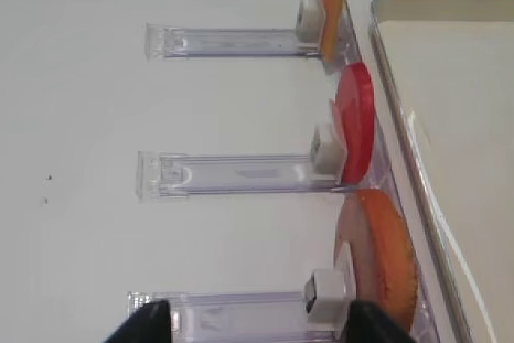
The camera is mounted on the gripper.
**I need the approach-axis distance from the fingertips to the white tray at (495, 77). Use cm. Leave out the unit.**
37.6

**Is the white tray at (495, 77) rightward of where the gripper currently is? (yes/no)**
yes

